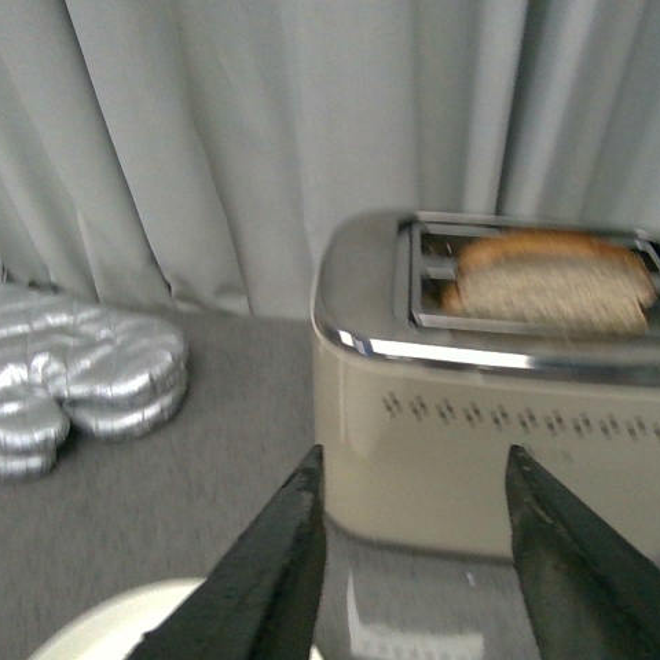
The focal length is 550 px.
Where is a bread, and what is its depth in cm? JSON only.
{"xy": [571, 281], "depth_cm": 27.7}
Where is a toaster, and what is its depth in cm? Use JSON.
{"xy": [641, 420], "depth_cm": 27.7}
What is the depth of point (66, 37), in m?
0.402
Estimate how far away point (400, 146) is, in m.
0.441
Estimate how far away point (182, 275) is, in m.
0.534
